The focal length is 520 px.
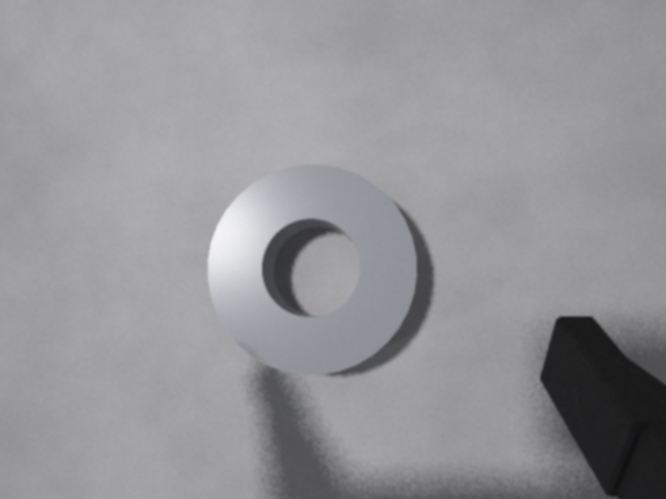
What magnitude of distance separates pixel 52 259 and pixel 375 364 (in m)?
0.127

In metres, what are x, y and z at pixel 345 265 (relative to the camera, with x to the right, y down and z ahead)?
(0.004, 0.006, 0.185)

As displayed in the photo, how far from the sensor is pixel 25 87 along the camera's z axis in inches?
8.04

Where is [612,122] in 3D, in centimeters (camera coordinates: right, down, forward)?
(9.8, -4.4, 18.1)

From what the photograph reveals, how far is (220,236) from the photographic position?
171mm

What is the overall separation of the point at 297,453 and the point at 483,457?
6.3cm

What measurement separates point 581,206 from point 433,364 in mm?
75

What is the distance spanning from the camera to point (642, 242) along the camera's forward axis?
17.6 centimetres

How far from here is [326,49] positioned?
0.194 metres

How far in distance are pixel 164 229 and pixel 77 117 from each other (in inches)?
2.27

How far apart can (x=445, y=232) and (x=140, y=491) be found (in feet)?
0.465

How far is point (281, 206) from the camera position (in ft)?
0.557

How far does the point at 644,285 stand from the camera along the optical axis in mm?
175

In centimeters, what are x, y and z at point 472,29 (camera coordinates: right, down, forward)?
(5.1, -8.1, 18.9)

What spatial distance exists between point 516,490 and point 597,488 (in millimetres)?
26

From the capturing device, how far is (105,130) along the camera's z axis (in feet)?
0.653

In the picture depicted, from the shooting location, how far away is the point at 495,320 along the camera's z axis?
0.585ft

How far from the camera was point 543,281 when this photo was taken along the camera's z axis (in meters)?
0.178
